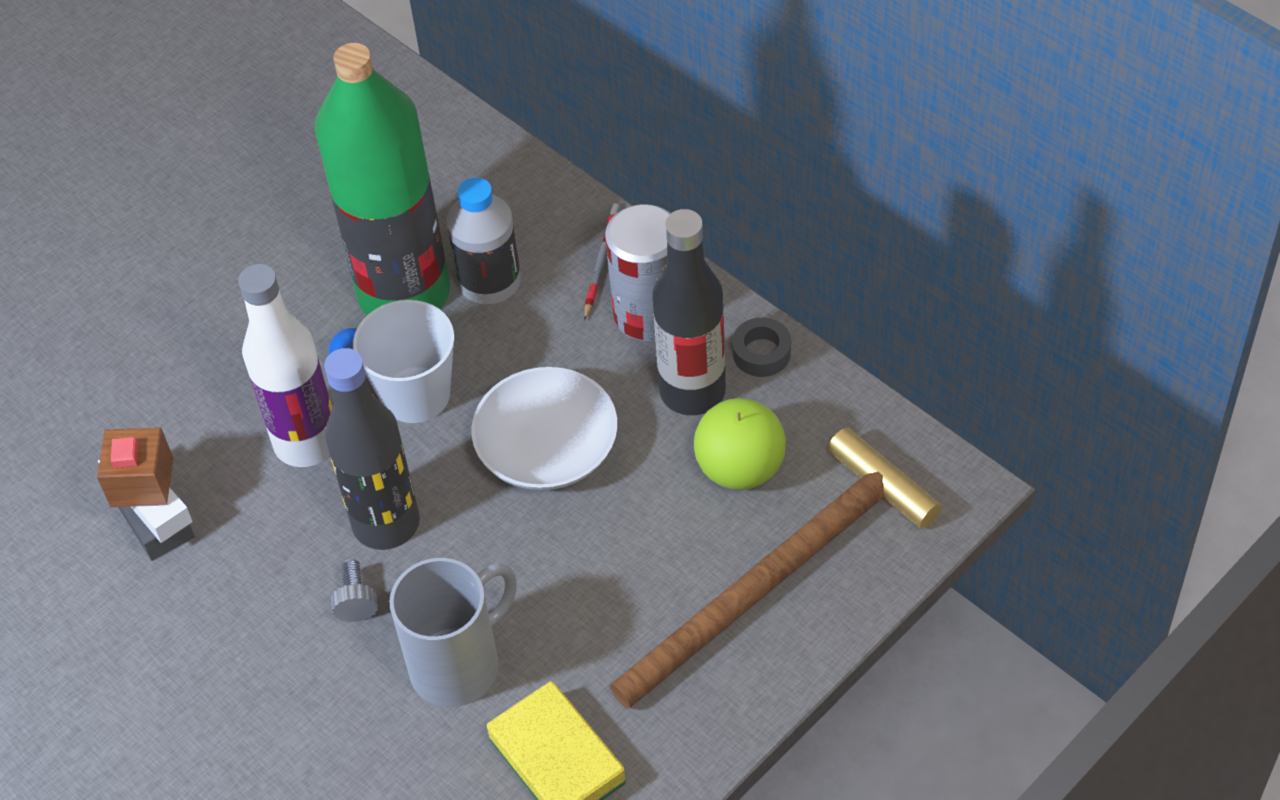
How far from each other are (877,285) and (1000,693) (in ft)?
1.948

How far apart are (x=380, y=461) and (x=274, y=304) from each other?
155 millimetres

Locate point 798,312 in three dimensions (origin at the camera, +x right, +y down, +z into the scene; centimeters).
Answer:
(19.5, -10.7, 273.3)

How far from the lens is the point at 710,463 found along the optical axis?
6.222 feet

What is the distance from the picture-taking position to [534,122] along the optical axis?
2924 mm

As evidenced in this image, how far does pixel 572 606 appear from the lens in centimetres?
187.9

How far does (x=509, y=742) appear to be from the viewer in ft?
5.832

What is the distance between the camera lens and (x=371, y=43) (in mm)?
2274

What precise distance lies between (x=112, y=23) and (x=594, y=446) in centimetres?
75.1

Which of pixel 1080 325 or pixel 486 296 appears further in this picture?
pixel 1080 325

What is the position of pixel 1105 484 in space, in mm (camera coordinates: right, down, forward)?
(517, 94, 2474)

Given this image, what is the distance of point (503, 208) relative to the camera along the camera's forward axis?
200.8 cm

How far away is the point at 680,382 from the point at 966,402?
719 mm

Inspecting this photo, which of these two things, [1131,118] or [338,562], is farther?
[1131,118]

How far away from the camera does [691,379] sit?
1941mm

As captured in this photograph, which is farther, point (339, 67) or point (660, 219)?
point (660, 219)

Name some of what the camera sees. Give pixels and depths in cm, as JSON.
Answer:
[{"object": "sponge", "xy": [555, 749], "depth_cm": 177.2}, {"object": "mug", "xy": [442, 611], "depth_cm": 184.3}]

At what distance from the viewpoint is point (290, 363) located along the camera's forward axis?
186.0 centimetres
